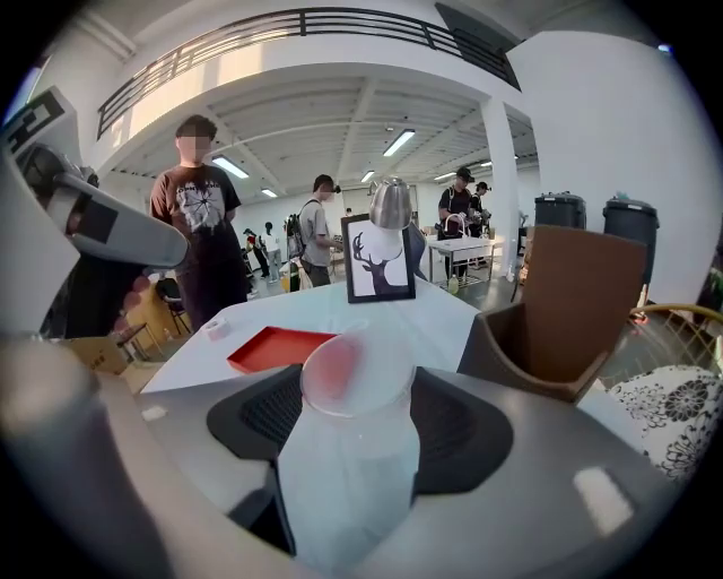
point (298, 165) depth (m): 3.5
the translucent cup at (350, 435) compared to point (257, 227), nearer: translucent cup at (350, 435)
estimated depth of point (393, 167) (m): 4.3
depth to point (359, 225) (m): 0.4
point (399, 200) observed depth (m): 0.2
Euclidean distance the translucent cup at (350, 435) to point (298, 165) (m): 4.8
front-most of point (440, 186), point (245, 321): point (245, 321)
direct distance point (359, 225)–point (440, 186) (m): 5.4
